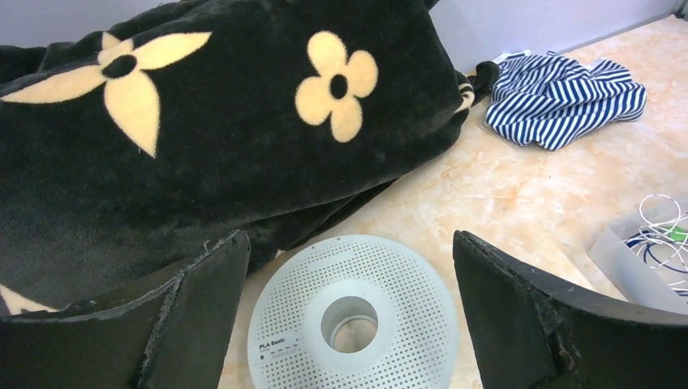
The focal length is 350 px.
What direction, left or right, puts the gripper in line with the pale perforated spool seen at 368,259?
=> I'm going with right.
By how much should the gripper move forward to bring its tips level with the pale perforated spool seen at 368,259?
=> About 10.8 cm along the axis.
